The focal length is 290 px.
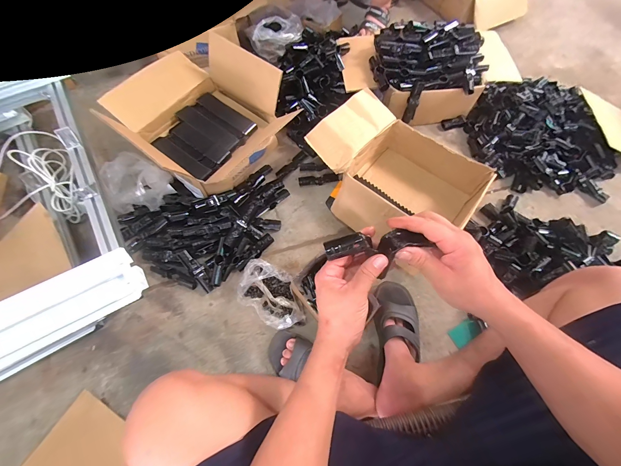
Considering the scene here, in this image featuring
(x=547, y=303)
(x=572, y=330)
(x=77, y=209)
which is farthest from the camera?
(x=77, y=209)

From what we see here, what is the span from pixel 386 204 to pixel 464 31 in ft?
2.27

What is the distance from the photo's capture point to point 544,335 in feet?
1.02

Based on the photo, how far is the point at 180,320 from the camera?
75.5 centimetres

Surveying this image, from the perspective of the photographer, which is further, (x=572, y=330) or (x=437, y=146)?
(x=437, y=146)

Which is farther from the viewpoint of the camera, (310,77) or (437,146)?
(310,77)

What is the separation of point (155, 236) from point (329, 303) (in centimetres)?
66.5

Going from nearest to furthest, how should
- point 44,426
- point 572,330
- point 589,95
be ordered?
point 572,330 → point 44,426 → point 589,95

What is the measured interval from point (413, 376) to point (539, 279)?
430 mm

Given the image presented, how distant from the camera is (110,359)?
28.11 inches

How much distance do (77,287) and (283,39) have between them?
1095mm

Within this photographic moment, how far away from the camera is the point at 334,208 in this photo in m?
0.85

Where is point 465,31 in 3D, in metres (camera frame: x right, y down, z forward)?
(0.508, -0.658, 0.935)

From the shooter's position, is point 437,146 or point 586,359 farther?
point 437,146

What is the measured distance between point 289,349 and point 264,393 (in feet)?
0.90

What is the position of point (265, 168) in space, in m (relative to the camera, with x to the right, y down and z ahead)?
(-0.145, -0.206, 0.921)

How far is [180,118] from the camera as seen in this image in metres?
0.91

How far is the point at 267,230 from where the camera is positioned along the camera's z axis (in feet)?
2.75

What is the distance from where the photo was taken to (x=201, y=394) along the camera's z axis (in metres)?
0.35

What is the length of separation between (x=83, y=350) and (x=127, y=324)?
11.0cm

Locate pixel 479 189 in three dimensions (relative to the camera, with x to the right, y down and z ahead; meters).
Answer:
(0.485, -0.124, 0.822)

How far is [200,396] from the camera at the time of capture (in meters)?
0.35

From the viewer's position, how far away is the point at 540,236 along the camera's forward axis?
778 mm
